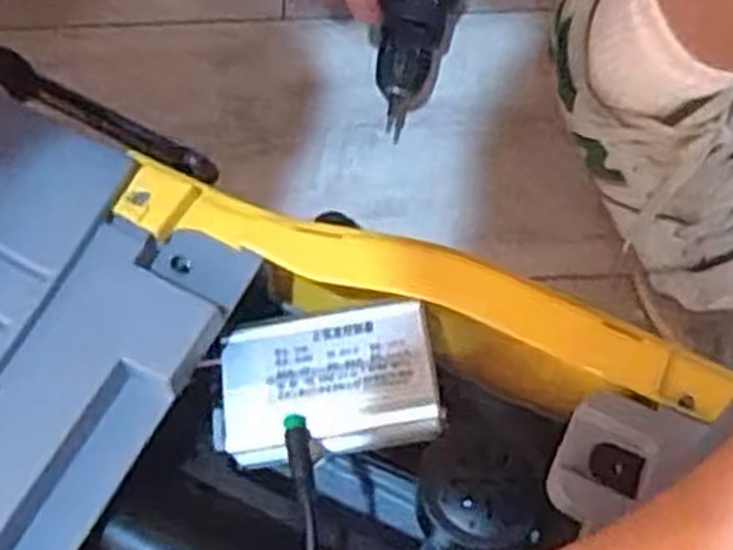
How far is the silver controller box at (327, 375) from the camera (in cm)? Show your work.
Edge pixels: (214, 415), (438, 379)
Physical span ~ 8.9 cm
Span in the image = sqrt((438 - 214)**2 + (415 - 379)**2) = 227 px
Focal length ~ 890 px
Depth = focal length * physical span / span in the image = 890 * 8.9 / 227 = 34.9 cm
